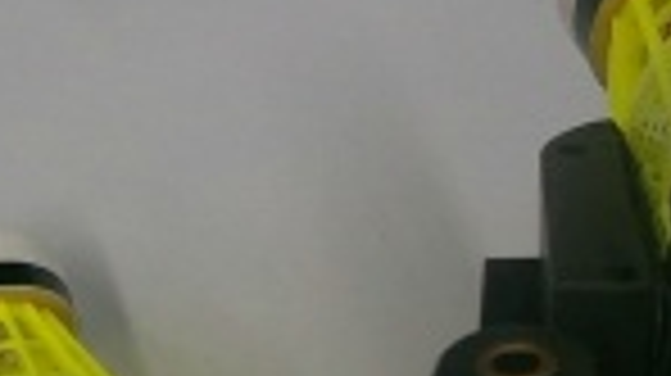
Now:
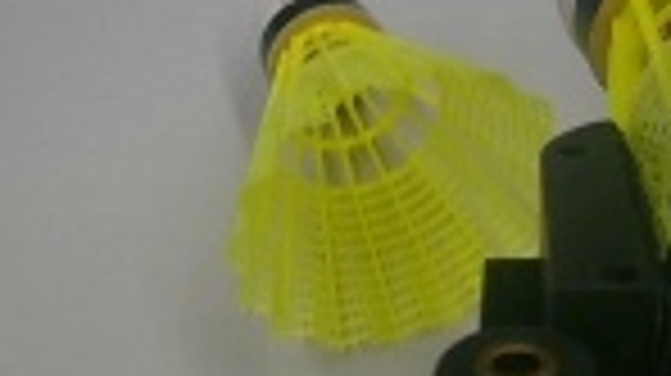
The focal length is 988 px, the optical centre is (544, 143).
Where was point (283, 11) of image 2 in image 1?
out of view
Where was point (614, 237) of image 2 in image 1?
on the gripper
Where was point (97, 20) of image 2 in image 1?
out of view
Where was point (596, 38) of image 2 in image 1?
on the gripper
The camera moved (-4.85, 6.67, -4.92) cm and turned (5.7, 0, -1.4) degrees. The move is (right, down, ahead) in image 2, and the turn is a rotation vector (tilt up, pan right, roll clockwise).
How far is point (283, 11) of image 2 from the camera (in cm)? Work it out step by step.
Match in image 1: out of view, so can't triangulate
Depth by eye: about 21.0 cm
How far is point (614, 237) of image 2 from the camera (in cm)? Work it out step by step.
Match in image 1: it moves with the camera, so can't triangulate
Depth by eye: about 8.5 cm
